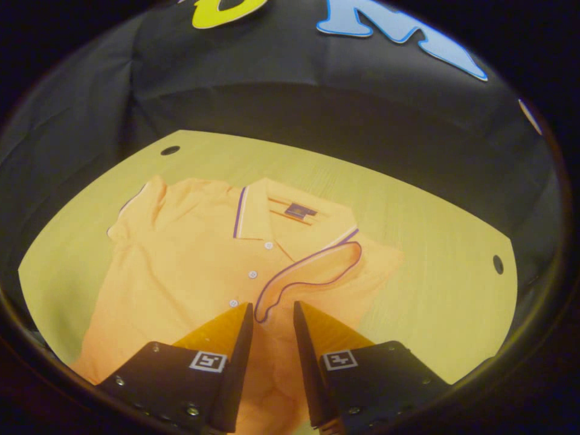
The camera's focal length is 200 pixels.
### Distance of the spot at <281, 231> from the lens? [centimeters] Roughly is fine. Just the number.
25

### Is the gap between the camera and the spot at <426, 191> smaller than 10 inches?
No.

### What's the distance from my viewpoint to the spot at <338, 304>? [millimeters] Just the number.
175

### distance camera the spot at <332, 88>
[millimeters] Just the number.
308

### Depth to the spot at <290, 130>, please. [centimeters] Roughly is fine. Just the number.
43

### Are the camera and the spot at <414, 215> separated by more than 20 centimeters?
Yes.

